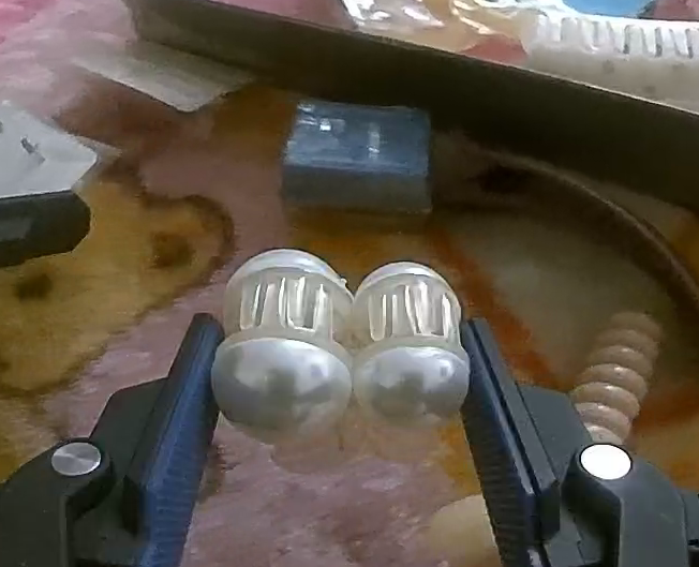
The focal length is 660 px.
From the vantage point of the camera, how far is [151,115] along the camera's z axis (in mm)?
243

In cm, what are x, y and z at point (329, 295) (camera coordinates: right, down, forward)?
(-0.3, 0.2, 11.1)

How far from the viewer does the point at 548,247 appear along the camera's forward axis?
0.18 meters

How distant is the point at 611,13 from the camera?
0.23 meters

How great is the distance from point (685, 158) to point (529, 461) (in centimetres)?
12.4

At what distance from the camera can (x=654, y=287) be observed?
170 mm

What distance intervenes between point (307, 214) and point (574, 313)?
0.09 metres

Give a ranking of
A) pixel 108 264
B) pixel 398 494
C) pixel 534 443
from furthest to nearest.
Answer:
1. pixel 108 264
2. pixel 398 494
3. pixel 534 443

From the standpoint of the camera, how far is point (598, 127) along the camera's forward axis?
0.17 meters

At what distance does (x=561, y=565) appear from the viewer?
0.220ft

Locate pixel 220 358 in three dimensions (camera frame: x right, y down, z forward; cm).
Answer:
(-2.1, 1.2, 10.5)

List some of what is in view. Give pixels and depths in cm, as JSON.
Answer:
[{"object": "pearl clip", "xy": [340, 352], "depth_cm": 10.6}]

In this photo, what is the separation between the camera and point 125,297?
0.20 metres

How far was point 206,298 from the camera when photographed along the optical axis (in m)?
0.19

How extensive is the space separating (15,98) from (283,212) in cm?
16.4

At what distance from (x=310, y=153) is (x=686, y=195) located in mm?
113

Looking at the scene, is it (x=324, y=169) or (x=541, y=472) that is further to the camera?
(x=324, y=169)

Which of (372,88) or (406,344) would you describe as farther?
(372,88)
